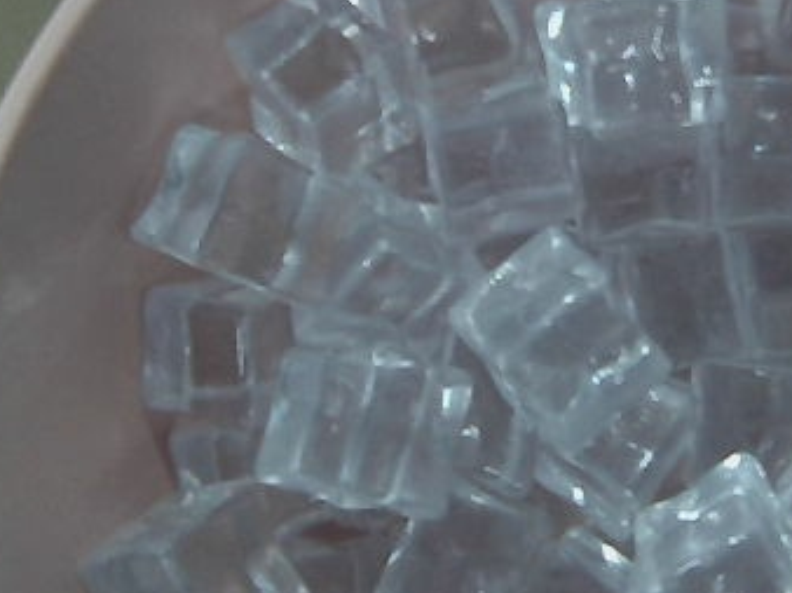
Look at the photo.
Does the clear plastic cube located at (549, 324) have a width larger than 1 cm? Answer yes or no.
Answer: yes
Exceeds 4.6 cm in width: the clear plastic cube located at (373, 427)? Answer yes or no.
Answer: no
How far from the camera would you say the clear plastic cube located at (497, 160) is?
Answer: 16.8 cm
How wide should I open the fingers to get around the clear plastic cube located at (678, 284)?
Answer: 1.6 cm
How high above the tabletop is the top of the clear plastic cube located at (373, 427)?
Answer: 6.3 cm
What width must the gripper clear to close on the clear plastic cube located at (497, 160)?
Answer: 2.1 cm
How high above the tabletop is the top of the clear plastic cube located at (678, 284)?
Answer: 5.7 cm
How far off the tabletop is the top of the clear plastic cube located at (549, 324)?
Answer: 6.1 cm
